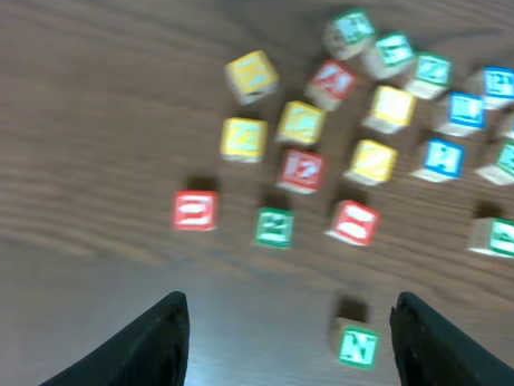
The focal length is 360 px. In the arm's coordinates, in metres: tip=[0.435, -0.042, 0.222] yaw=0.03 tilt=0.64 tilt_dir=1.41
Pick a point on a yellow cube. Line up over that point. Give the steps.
Yellow cube: pixel (303, 117)
Going straight down, the gripper lands at: (249, 266)
Error right in the image ≈ 0.040 m
Error up in the image ≈ 0.127 m
Image right, in the arm's axes = (cos(yaw), sin(yaw)) = (cos(0.03), sin(0.03)) = (1.000, 0.030)
Image up, in the arm's axes = (-sin(yaw), cos(yaw)) = (-0.030, 1.000)
Move = error right · image right + error up · image up = 0.040 · (1.000, 0.030) + 0.127 · (-0.030, 1.000) = (0.036, 0.128) m
Target = tip + move = (0.435, -0.042) + (0.036, 0.128) = (0.471, 0.086) m
Length of the move = √(0.036² + 0.128²) = 0.133 m
Lined up before the move (within 0.02 m)? 0.133 ≥ 0.02, so no
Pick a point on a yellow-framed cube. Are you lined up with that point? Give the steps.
Yellow-framed cube: pixel (376, 156)
Going straight down, the gripper lands at: (249, 266)
Error right in the image ≈ 0.104 m
Error up in the image ≈ 0.096 m
Image right, in the arm's axes = (cos(yaw), sin(yaw)) = (cos(0.03), sin(0.03)) = (1.000, 0.030)
Image up, in the arm's axes = (-sin(yaw), cos(yaw)) = (-0.030, 1.000)
Move = error right · image right + error up · image up = 0.104 · (1.000, 0.030) + 0.096 · (-0.030, 1.000) = (0.101, 0.099) m
Target = tip + move = (0.435, -0.042) + (0.101, 0.099) = (0.536, 0.057) m
Length of the move = √(0.101² + 0.099²) = 0.141 m
Lined up (within 0.02 m)? 0.141 ≥ 0.02, so no
